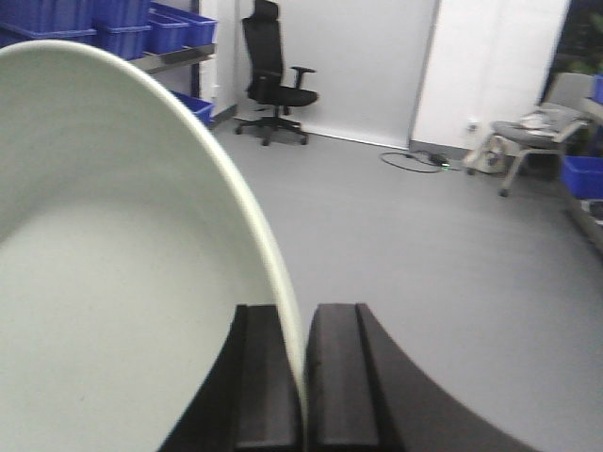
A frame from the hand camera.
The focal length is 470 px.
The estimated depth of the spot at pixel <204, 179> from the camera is 0.131 meters.
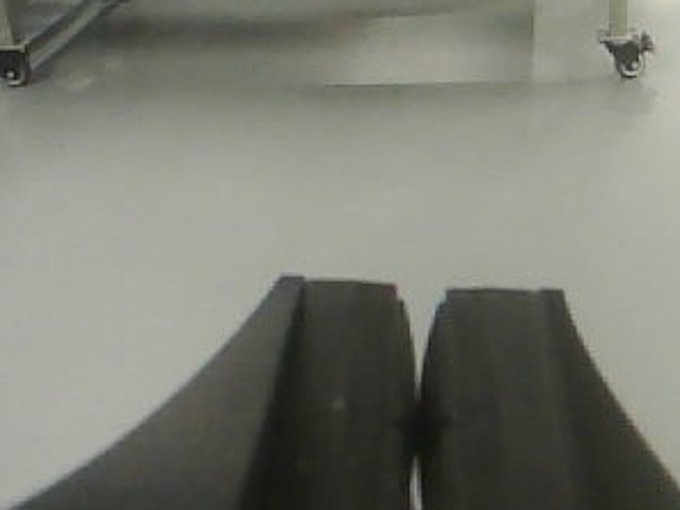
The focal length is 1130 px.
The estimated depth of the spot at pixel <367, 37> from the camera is 2.776 meters.
